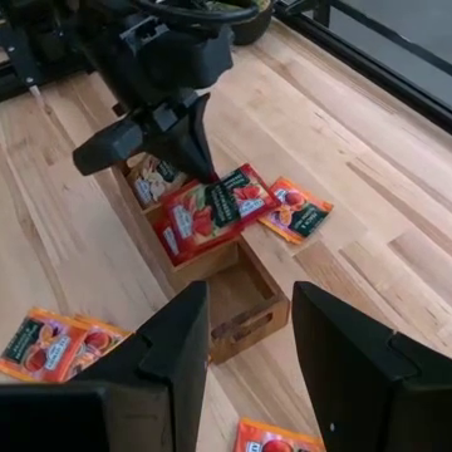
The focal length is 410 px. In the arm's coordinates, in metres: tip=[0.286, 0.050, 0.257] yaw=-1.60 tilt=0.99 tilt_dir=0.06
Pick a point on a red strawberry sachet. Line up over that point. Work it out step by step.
Red strawberry sachet: pixel (212, 209)
Going straight down, the gripper lands at: (277, 445)
Offset right in the picture ≈ -0.047 m
Offset up in the picture ≈ 0.203 m
Picture right, in the arm's axes = (cos(yaw), sin(yaw)) = (cos(-1.60), sin(-1.60)) = (-0.029, -1.000)
Picture up, in the arm's axes = (-sin(yaw), cos(yaw)) = (1.000, -0.029)
Move = offset right * picture right + offset up * picture up = -0.047 * (-0.029, -1.000) + 0.203 * (1.000, -0.029) = (0.204, 0.041) m
Target = tip + move = (0.286, 0.050) + (0.204, 0.041) = (0.490, 0.091) m
Length of the move = sqrt(0.204^2 + 0.041^2) = 0.208 m
Lined up before the move (within 0.02 m)? 0.208 >= 0.02, so no
